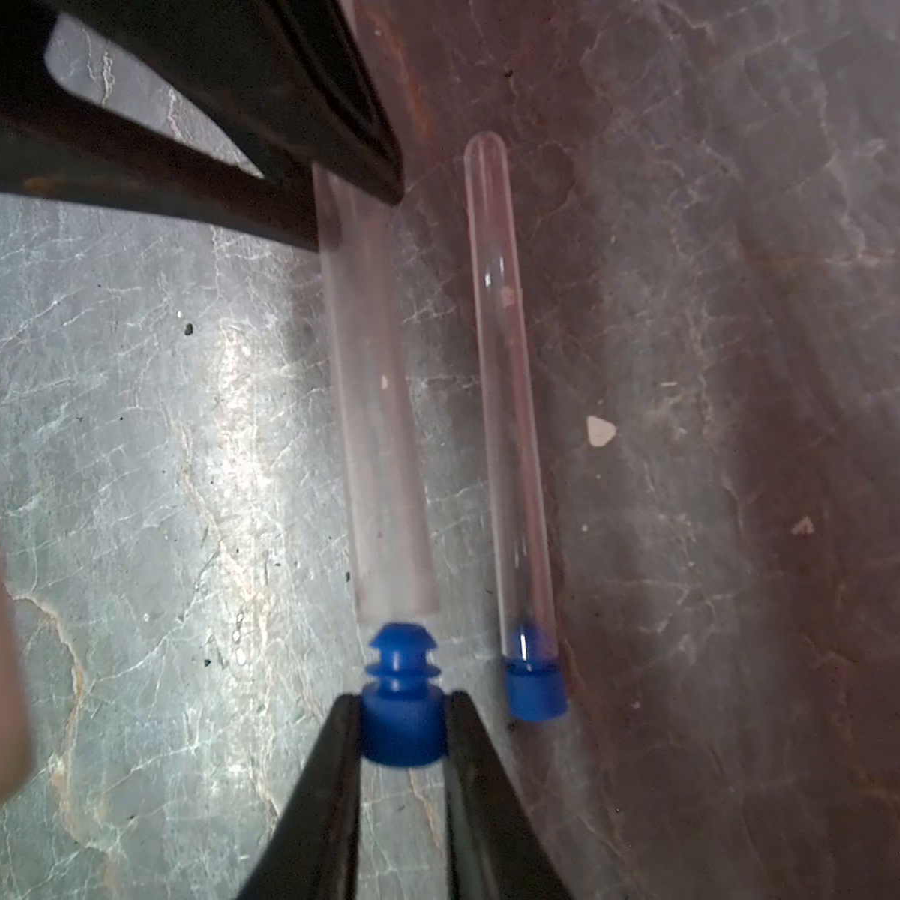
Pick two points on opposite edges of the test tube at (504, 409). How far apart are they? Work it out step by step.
True size ≈ 16.9 cm
Opposite edges: (475, 136), (539, 720)
Size in pixels = √((539 - 475)² + (720 - 136)²) = 587 px
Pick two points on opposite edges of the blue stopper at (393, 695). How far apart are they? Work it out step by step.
True size ≈ 1.5 cm
Opposite edges: (361, 695), (443, 695)
Size in pixels = 443 - 361 = 82 px
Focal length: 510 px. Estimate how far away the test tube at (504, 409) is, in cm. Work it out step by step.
Distance = focal length · true size / size in pixels = 510 · 16.9 / 587 = 14.7 cm
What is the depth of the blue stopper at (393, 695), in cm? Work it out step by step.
Distance = focal length · true size / size in pixels = 510 · 1.5 / 82 = 9.3 cm
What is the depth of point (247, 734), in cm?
15.5
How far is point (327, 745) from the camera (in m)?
0.079
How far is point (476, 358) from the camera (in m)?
0.162
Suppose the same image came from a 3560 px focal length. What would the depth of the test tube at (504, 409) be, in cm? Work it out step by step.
Distance = focal length · true size / size in pixels = 3560 · 16.9 / 587 = 102.5 cm
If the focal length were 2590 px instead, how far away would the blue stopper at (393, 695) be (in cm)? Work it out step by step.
Distance = focal length · true size / size in pixels = 2590 · 1.5 / 82 = 47.4 cm
